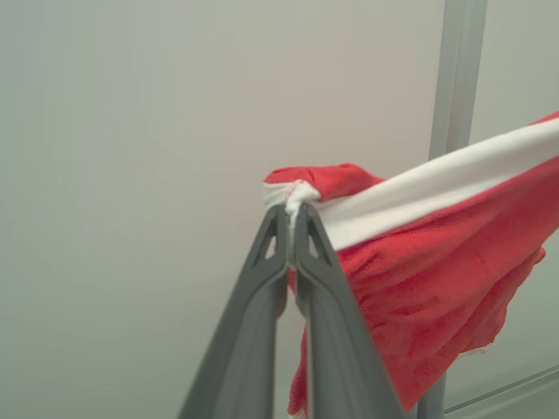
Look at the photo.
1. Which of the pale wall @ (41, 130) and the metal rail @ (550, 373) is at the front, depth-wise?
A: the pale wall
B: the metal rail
A
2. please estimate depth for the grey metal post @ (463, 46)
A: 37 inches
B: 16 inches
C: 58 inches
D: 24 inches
B
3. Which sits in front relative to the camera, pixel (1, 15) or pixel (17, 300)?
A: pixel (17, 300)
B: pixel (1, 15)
B
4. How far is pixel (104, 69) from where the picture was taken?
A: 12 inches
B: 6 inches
A
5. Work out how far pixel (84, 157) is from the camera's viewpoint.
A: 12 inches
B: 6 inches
A
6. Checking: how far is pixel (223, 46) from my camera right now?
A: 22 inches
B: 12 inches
B
